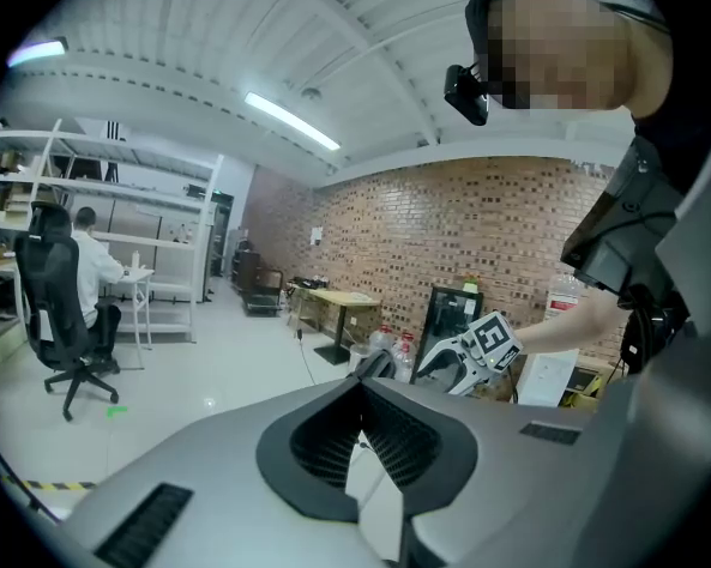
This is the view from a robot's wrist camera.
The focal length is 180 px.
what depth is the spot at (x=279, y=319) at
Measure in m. 2.92 m
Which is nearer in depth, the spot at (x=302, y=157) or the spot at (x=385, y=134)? The spot at (x=385, y=134)
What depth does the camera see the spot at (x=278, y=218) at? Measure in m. 4.09 m
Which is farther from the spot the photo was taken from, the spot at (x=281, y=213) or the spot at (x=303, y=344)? The spot at (x=281, y=213)
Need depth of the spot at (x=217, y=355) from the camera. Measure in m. 1.49 m
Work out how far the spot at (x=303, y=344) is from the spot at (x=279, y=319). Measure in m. 0.95 m
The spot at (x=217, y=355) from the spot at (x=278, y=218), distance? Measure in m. 3.50 m
